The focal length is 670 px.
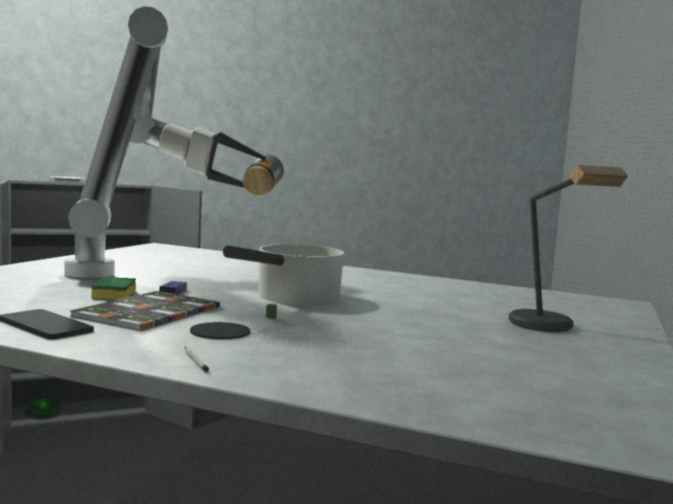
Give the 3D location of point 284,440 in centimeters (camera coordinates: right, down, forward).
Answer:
(-21.3, 77.9, 276.4)

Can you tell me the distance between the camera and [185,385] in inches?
31.89

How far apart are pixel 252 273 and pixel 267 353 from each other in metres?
0.656

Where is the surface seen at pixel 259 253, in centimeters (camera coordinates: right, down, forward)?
(-13.7, 0.2, 119.3)

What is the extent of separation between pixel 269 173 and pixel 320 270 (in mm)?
304

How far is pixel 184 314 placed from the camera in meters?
1.126

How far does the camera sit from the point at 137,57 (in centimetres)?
138.1

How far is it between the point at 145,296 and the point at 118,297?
0.051 m

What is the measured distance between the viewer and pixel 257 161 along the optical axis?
149.0 centimetres

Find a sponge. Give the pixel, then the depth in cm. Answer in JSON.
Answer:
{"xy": [113, 287], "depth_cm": 122.4}

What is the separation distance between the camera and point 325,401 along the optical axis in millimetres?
774

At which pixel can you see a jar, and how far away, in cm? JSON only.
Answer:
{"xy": [263, 175], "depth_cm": 146.0}

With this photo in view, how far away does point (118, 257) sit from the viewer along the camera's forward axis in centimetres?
170.4

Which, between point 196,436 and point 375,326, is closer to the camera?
point 375,326

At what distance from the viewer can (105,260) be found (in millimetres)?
1434

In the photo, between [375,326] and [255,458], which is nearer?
[375,326]

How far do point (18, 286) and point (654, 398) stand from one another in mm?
1111

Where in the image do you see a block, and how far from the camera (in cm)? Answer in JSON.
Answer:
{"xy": [173, 287], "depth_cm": 128.8}

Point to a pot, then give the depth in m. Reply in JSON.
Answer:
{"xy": [295, 272], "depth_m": 1.268}

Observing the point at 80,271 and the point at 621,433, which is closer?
the point at 621,433

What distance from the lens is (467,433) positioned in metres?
0.708
